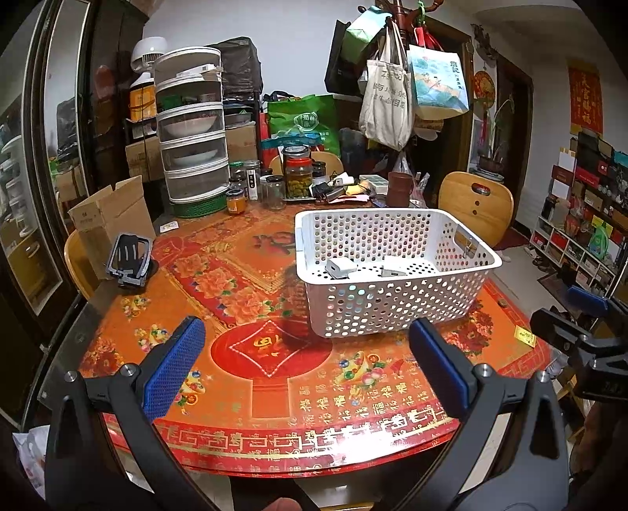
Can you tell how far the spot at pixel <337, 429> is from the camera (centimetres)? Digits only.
22
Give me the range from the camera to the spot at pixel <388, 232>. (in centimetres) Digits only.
47
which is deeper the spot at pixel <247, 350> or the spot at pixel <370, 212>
spot at pixel <370, 212>
